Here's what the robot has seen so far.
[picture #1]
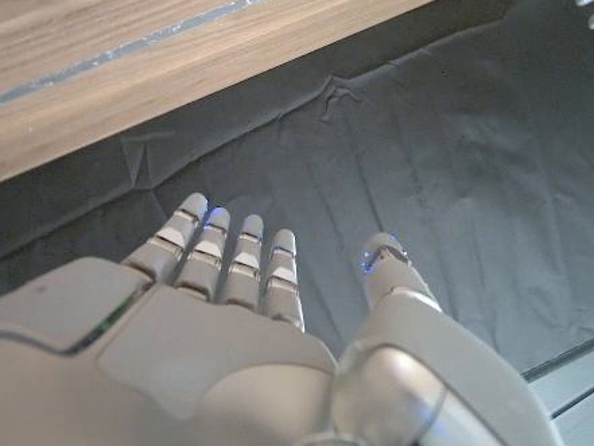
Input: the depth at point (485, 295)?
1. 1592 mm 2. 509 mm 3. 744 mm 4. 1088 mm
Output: 3
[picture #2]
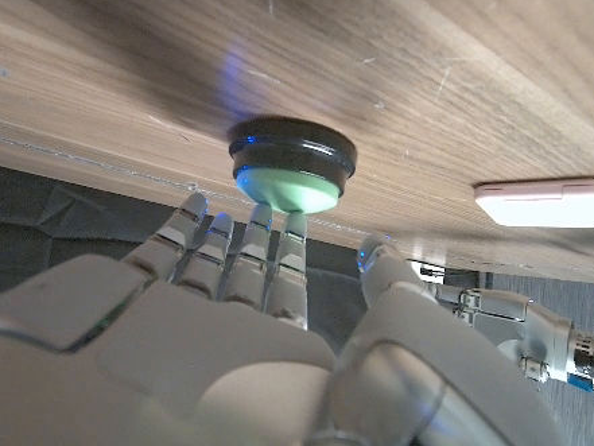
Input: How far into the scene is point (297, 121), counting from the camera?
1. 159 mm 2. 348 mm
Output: 1
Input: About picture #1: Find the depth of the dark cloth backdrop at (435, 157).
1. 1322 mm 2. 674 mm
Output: 2
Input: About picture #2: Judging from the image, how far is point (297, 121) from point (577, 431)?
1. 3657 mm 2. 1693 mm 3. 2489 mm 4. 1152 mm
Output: 3
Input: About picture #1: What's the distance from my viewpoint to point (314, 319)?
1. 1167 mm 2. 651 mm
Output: 2
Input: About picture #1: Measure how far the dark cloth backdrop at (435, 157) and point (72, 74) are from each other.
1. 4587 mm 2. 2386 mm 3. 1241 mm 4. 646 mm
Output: 4
